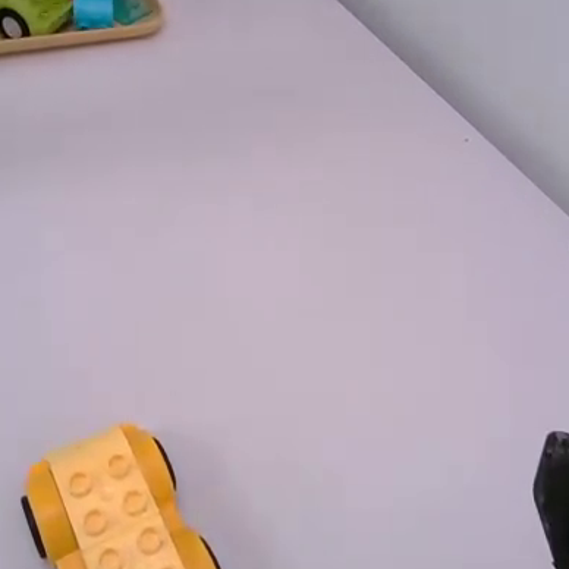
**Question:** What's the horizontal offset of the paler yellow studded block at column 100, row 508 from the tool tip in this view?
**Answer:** Best guess: 0.061 metres to the left.

